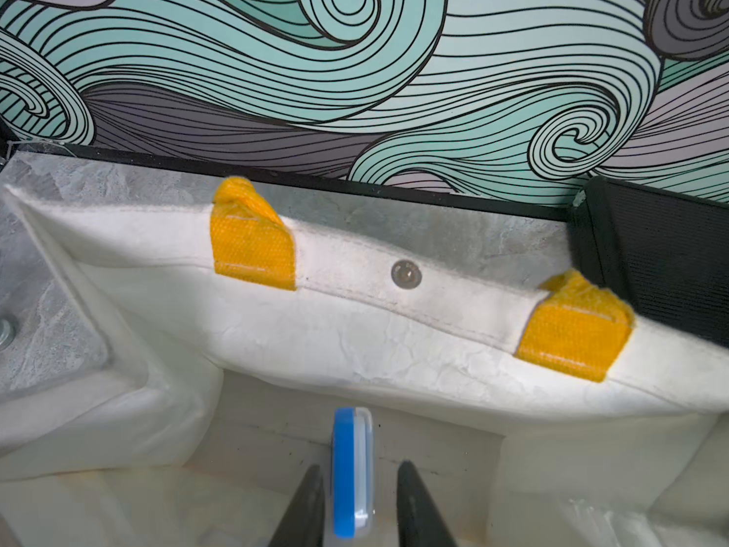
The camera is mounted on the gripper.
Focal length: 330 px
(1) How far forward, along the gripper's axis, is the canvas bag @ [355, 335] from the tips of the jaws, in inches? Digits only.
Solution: 2.8
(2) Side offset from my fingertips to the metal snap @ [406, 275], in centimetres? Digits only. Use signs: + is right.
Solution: 1.9
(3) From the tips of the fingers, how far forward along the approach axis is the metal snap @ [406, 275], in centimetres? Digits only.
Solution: 6.5
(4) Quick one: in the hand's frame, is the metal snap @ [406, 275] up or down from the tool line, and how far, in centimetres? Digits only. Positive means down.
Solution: -2.8
